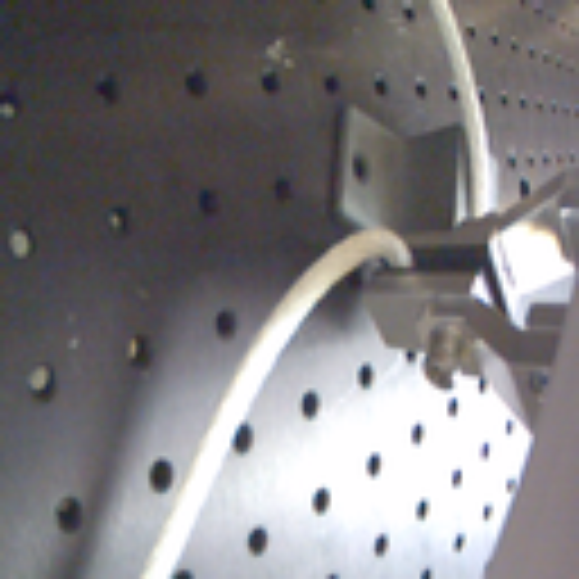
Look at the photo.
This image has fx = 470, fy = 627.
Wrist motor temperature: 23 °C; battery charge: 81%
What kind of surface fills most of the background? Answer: A dark perforated metal panel
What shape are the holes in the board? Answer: Small and round
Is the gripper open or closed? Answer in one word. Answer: Unclear
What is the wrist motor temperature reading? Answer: The wrist motor temperature is 23 °C.
In this picture, how far from the camera is the black perforated board at 142,205 in mm? Reply in plain English. Answer: Relative to the camera, the black perforated board at 142,205 sits at a depth of 114 mm.
